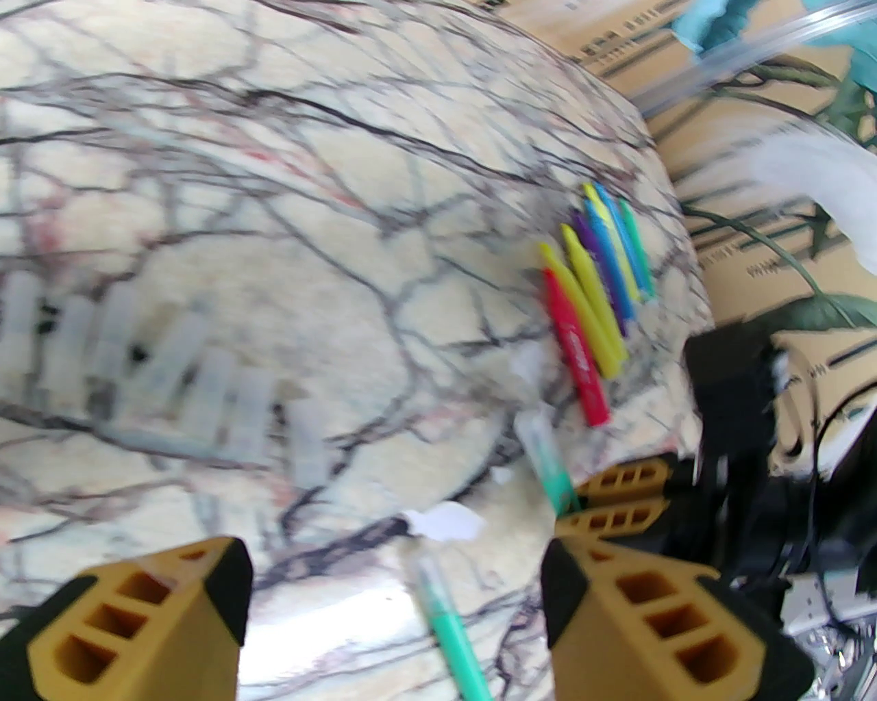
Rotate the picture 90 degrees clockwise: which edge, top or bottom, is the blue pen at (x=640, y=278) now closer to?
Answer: bottom
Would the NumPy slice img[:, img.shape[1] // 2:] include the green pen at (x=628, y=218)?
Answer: yes
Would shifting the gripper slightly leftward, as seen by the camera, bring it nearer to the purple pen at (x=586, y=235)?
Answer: no
